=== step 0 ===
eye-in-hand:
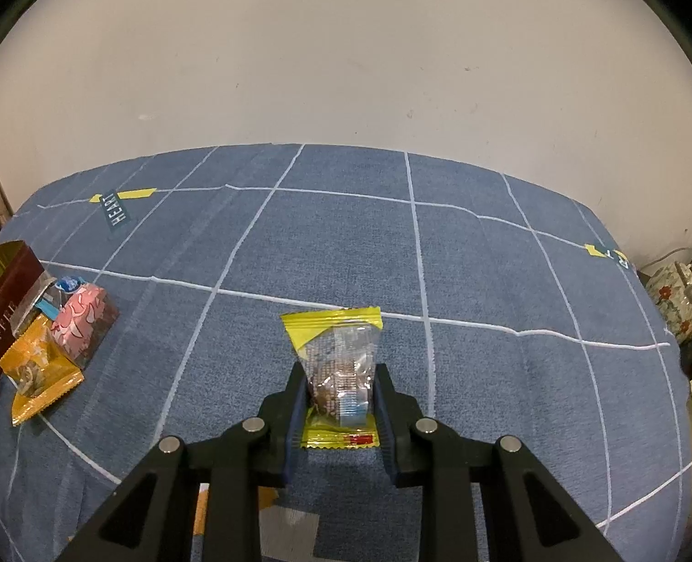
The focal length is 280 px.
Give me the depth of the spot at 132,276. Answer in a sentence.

In camera coordinates, the spot at 132,276 has a depth of 16.4 cm.

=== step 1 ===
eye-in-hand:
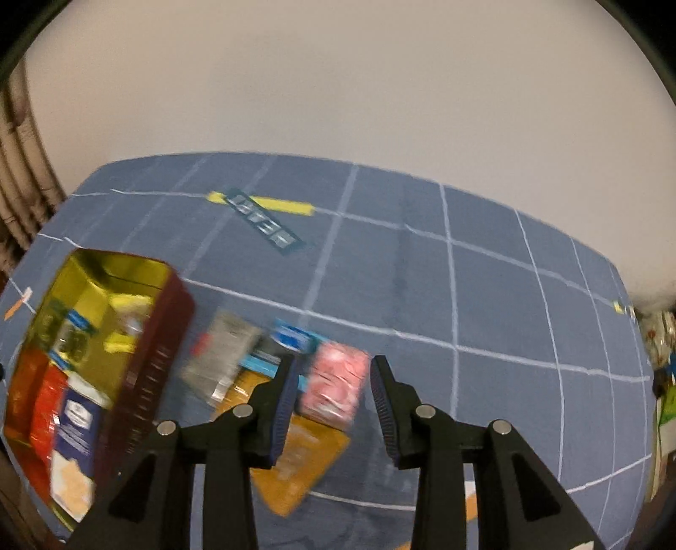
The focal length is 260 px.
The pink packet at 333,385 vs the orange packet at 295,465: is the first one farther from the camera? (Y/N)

Y

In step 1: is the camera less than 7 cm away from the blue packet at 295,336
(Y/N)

N

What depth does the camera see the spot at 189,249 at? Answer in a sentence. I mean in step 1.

The camera is separated from the spot at 189,249 by 23.6 cm.

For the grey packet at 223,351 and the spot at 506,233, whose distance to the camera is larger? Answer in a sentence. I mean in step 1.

Of the grey packet at 223,351 and the spot at 506,233, the more distant from the viewpoint is the spot at 506,233.

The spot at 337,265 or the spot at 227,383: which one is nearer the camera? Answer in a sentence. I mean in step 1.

The spot at 337,265 and the spot at 227,383 differ in depth, and the closer of them is the spot at 227,383.

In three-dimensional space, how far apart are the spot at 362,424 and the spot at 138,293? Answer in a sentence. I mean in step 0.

The spot at 362,424 and the spot at 138,293 are 16.5 cm apart.

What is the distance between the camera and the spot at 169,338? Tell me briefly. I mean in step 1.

The spot at 169,338 is at a depth of 16.0 cm.

